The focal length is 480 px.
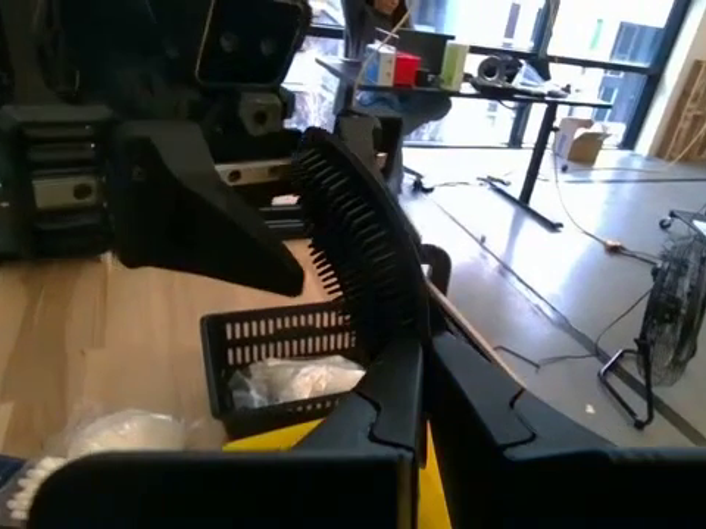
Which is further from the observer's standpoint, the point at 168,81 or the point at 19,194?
the point at 168,81

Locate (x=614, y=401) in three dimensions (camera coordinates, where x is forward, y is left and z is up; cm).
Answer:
(163.2, -93.2, -49.1)

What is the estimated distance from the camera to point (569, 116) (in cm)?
423.4

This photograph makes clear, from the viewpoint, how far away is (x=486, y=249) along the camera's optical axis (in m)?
2.61

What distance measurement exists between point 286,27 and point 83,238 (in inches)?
4.96

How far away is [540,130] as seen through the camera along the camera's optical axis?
9.652 feet

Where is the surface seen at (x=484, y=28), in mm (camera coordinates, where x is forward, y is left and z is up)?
(3675, -1041, 1863)

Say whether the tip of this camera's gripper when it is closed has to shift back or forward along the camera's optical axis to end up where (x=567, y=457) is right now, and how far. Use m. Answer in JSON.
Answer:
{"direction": "back", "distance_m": 0.068}

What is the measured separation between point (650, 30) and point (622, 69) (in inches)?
16.50

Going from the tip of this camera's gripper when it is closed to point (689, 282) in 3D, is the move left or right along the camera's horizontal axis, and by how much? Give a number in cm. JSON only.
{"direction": "right", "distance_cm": 115.3}

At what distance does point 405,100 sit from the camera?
240.6cm

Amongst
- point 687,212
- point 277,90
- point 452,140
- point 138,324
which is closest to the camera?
point 277,90

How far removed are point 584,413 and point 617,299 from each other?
3.073ft

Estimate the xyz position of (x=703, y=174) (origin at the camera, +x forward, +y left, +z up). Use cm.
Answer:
(453.8, -353.7, 91.3)

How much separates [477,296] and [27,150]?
2.15m

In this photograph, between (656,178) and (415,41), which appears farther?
(656,178)

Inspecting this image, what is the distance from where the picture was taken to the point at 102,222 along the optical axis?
0.19 metres

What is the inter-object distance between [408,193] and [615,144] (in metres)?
2.94

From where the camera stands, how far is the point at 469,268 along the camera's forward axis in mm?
2411

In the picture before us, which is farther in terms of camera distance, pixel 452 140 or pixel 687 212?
pixel 452 140

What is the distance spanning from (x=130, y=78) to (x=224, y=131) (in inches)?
2.10

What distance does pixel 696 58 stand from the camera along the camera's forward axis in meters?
4.25

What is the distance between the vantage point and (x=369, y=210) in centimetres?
11.3

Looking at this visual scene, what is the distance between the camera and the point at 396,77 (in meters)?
2.16

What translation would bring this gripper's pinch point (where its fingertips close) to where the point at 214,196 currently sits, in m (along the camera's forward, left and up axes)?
(0.060, 0.066, 0.042)

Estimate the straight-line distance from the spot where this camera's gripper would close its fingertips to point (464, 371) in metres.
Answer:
0.03

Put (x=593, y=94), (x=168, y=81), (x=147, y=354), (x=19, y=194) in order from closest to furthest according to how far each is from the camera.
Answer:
(x=19, y=194), (x=168, y=81), (x=147, y=354), (x=593, y=94)
